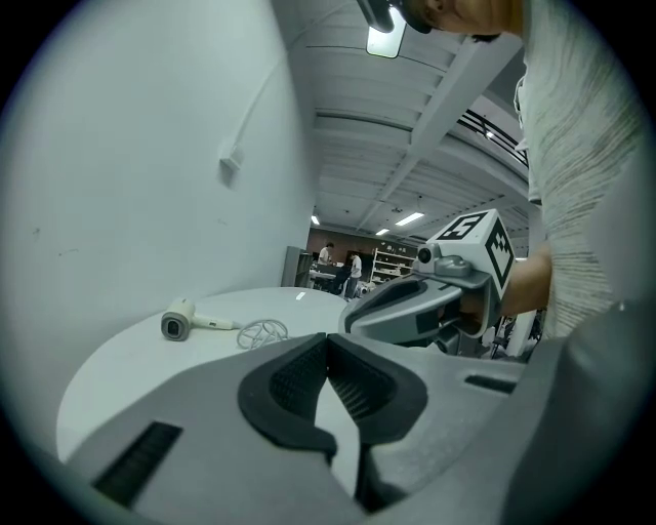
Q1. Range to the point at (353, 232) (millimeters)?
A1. 4328 mm.

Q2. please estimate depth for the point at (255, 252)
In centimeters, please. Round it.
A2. 95 cm.

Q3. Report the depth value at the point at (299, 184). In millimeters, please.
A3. 1627 mm.

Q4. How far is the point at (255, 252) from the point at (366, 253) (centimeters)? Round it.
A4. 373 cm.

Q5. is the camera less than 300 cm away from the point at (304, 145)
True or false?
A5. True.

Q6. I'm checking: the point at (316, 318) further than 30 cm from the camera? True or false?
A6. True.

